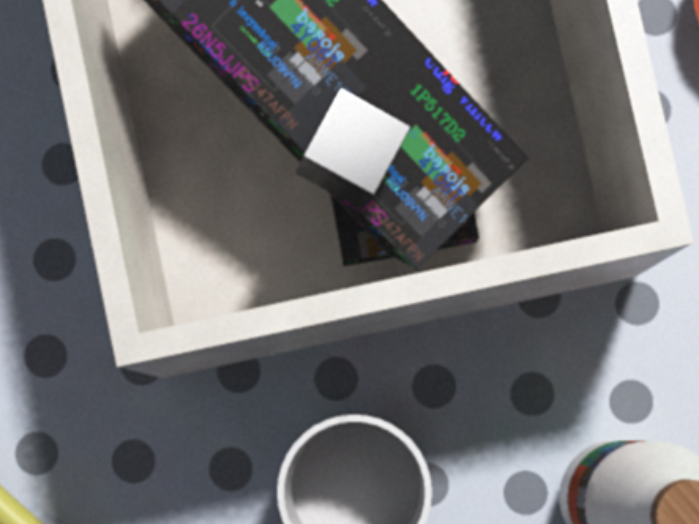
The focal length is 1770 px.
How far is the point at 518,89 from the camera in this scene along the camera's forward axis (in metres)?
0.960

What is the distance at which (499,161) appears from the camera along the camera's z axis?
34.11 inches

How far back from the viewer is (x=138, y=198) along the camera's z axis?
904 mm

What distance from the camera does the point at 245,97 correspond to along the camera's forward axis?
2.812ft

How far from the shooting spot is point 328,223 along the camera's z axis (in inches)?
37.59

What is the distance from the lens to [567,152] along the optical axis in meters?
0.957

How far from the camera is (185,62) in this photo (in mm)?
964

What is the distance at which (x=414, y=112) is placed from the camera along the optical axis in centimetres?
85.4

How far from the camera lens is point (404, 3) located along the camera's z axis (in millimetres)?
966
